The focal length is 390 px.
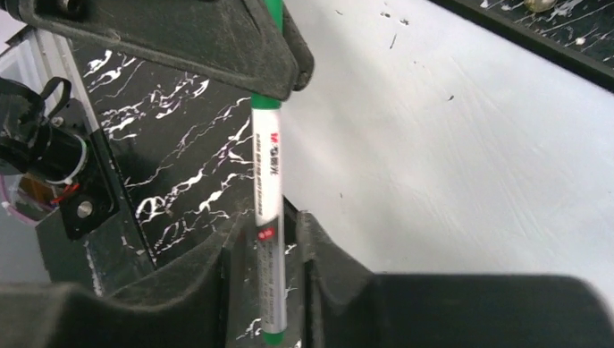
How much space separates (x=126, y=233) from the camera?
16.37 inches

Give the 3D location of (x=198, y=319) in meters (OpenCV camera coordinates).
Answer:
(-0.020, 0.027, 0.071)

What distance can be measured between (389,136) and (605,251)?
0.363ft

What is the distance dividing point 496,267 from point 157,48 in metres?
0.187

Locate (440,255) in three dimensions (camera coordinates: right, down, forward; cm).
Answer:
(7.8, 4.8, 22.9)

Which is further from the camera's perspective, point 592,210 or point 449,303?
point 592,210

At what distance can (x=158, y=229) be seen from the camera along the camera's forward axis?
0.405 m

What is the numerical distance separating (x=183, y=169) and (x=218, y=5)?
1.084ft

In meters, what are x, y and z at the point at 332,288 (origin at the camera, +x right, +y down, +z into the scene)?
(0.005, 0.022, 0.075)

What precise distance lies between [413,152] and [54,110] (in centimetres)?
44.5

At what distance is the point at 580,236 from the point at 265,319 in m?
0.134

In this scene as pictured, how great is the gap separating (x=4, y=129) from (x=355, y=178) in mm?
340

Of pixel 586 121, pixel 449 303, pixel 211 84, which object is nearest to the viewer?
pixel 449 303

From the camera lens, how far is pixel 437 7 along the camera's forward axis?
0.563ft

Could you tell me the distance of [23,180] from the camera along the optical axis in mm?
492

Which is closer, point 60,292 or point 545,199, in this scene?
point 60,292

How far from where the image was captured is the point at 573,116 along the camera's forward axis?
14.8 centimetres

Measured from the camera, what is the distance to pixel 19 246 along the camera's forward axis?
45.5 centimetres

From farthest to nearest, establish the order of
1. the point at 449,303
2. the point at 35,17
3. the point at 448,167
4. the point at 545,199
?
1. the point at 448,167
2. the point at 545,199
3. the point at 35,17
4. the point at 449,303

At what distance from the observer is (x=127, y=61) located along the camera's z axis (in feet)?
1.684

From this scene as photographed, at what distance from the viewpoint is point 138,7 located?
115mm

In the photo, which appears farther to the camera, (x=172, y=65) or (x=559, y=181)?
(x=559, y=181)

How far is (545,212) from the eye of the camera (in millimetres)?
170
